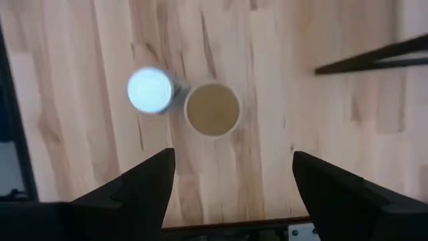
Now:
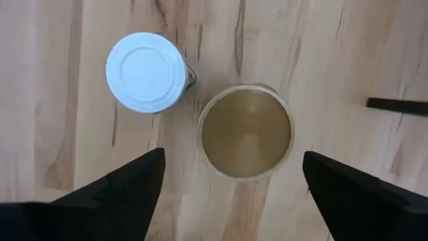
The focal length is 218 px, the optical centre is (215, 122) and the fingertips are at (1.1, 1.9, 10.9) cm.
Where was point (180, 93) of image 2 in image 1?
[170, 99]
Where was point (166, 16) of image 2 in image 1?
[156, 54]
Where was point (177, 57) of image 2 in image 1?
[164, 79]
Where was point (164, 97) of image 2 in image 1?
[163, 104]
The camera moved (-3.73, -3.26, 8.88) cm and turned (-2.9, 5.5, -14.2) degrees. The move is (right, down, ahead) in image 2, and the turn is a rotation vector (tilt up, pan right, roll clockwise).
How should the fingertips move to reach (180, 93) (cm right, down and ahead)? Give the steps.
Match in image 1: (170, 99)
Lens distortion: small
Without the rotation = (170, 99) rotated by (2.9, -5.5, 14.2) degrees = (156, 74)
Parallax in x = 156 - 180 = -24 px
Pixels from centre = 156 - 215 = -59 px
Depth = (focal length * move right - pixels from centre * move ahead) / parallax = (218 * (-3.73) - (-59) * 8.88) / (-24) = (-813.14 - (-523.92)) / (-24) = -289.22 / (-24) = 12.1 cm
Right of the camera = (x - centre x) * depth / focal length = (180 - 215) * 12.1 / 218 = -1.9 cm
Down from the camera = (y - centre y) * depth / focal length = (93 - 122) * 12.1 / 218 = -1.6 cm
Offset = (right, down, depth) - fingertips = (-1.9, -1.6, 12.1) - (1.1, 1.9, 10.9) = (-3.0, -3.5, 1.2) cm
Is that point where the fingertips would close? no
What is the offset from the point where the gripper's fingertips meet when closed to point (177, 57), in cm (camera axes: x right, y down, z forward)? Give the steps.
Match in image 1: (164, 79)
Lens distortion: small
Without the rotation = (164, 79) rotated by (2.9, -5.5, 14.2) degrees = (155, 52)
Parallax in x = 155 - 177 = -22 px
Pixels from centre = 155 - 215 = -60 px
Depth = (focal length * move right - pixels from centre * move ahead) / parallax = (218 * (-3.73) - (-60) * 8.88) / (-22) = (-813.14 - (-532.8)) / (-22) = -280.34 / (-22) = 12.7 cm
Right of the camera = (x - centre x) * depth / focal length = (177 - 215) * 12.7 / 218 = -2.2 cm
Down from the camera = (y - centre y) * depth / focal length = (57 - 122) * 12.7 / 218 = -3.8 cm
Offset = (right, down, depth) - fingertips = (-2.2, -3.8, 12.7) - (1.1, 1.9, 10.9) = (-3.3, -5.7, 1.8) cm
Is that point where the fingertips would close? no
